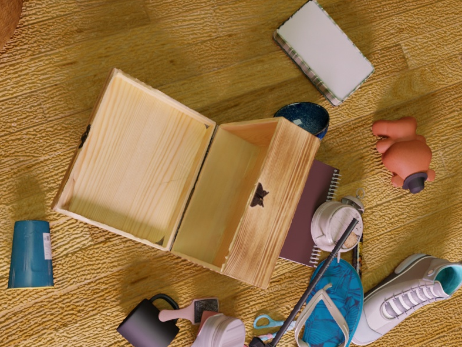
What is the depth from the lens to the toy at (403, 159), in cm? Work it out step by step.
Edges: (384, 120), (417, 192)
Actual size across the line of sight ≈ 16.6 cm
Size in the image = √((417 − 384)² + (192 − 120)²) = 79 px
Focal length ≈ 540 px
Distance = focal length × actual size ÷ size in the image = 540 × 16.6 ÷ 79 = 113.5 cm
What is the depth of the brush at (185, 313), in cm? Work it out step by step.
Edges: (159, 320), (218, 300)
Actual size across the line of sight ≈ 11.8 cm
Size in the image = √((218 − 159)² + (320 − 300)²) = 62 px
Distance = focal length × actual size ÷ size in the image = 540 × 11.8 ÷ 62 = 102.8 cm
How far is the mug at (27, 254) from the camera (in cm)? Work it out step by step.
Edges: (30, 220), (30, 287)
Actual size across the line of sight ≈ 12.2 cm
Size in the image = 287 − 220 = 67 px
Distance = focal length × actual size ÷ size in the image = 540 × 12.2 ÷ 67 = 98.3 cm
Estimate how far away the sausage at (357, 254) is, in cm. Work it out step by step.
Edges: (360, 237), (359, 276)
Actual size across the line of sight ≈ 8.1 cm
Size in the image = √((360 − 359)² + (276 − 237)²) = 39 px
Distance = focal length × actual size ÷ size in the image = 540 × 8.1 ÷ 39 = 112.2 cm
